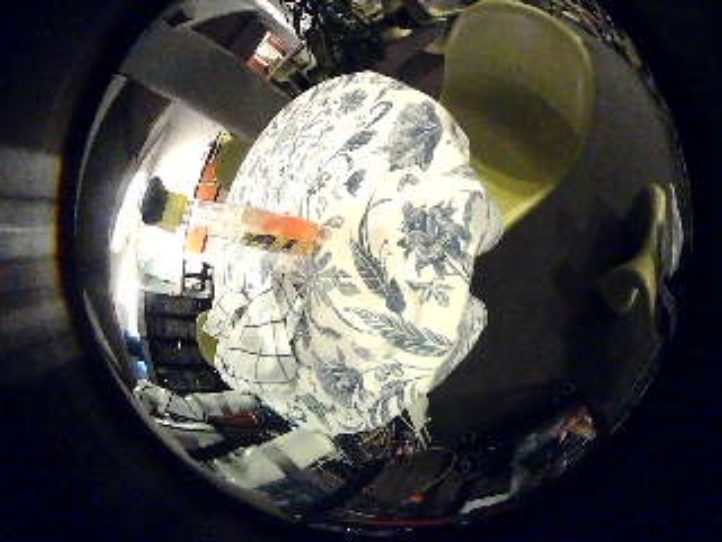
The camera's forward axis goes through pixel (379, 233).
(1) Which of these two is further from the camera: the checked cloth near (265,346), the yellow-green chair near (520,107)?
Solution: The yellow-green chair
(2) Identify whichever of the spot at (506,229) and the blue floral tablecloth near (411,226) lies farther from the camera.
Solution: The spot at (506,229)
(3) Which of these two is further from the camera: the spot at (483,299), the spot at (350,317)?
Solution: The spot at (483,299)
(4) Please tell me whether the spot at (425,353) or the spot at (258,242) is farther from the camera.
Solution: The spot at (258,242)
(5) Along the viewing direction, how far away is the spot at (285,249)?
Solution: 21 cm
(6) Looking at this photo, what's the depth of the spot at (296,355)?
Solution: 21 cm
(7) So how far is the spot at (350,317) from the checked cloth near (265,346)?
Solution: 19 cm
